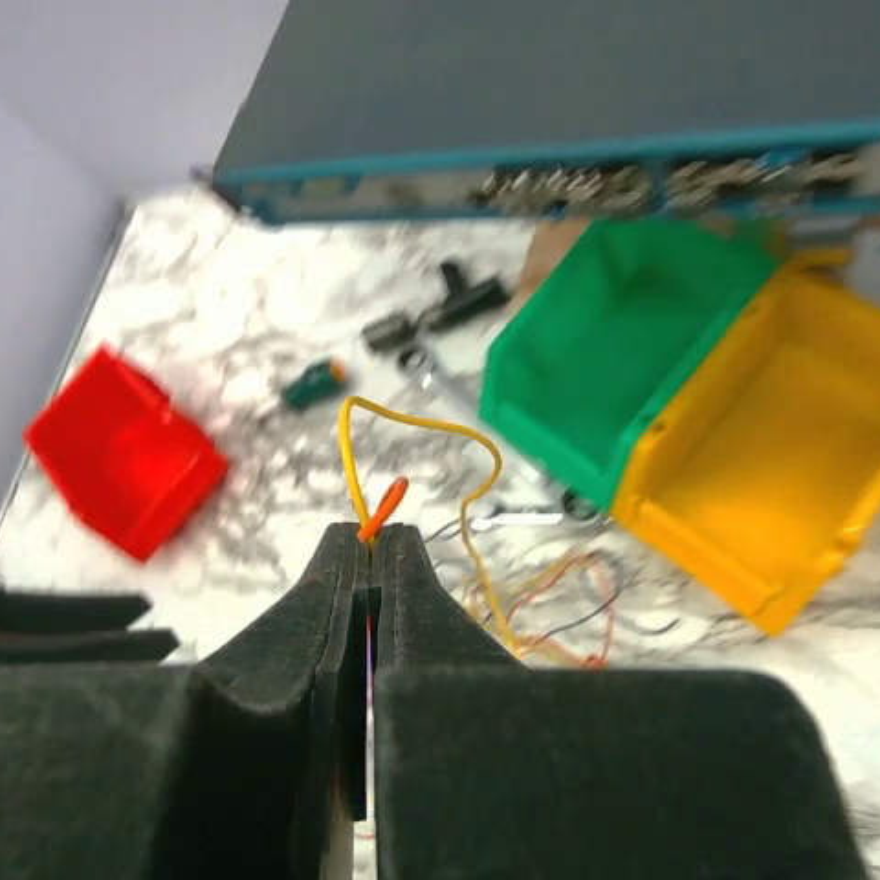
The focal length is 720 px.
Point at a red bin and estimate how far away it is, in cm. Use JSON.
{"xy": [132, 466], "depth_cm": 71.2}
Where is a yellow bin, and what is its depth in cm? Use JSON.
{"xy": [759, 477], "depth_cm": 46.4}
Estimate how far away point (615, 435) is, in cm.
50.9
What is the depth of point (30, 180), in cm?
83.5
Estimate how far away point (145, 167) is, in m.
0.86
